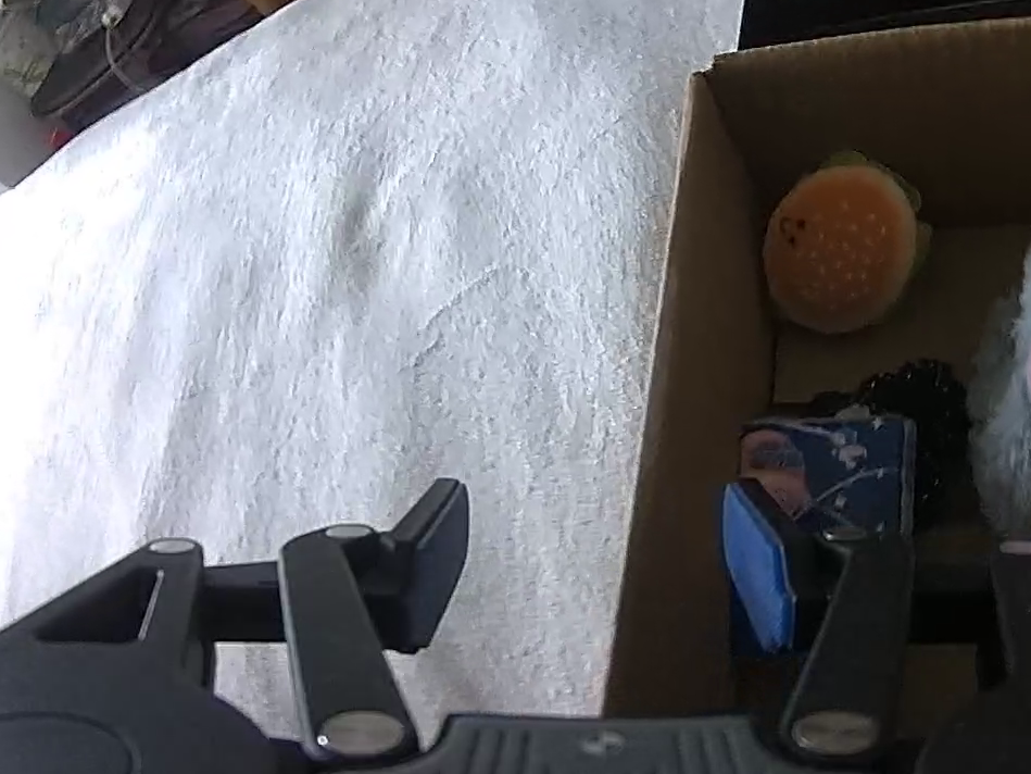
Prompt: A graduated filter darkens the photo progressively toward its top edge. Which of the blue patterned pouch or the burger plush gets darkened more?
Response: the burger plush

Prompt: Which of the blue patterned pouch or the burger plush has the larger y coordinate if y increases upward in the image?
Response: the burger plush

